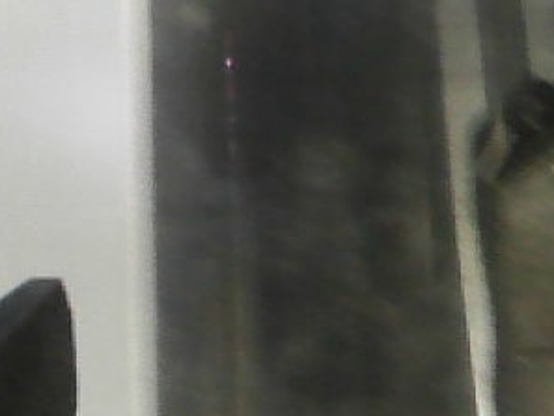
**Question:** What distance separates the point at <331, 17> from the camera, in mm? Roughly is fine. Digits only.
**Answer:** 214

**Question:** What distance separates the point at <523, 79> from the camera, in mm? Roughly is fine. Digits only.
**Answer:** 218

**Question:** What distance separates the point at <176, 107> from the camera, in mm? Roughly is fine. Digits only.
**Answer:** 215

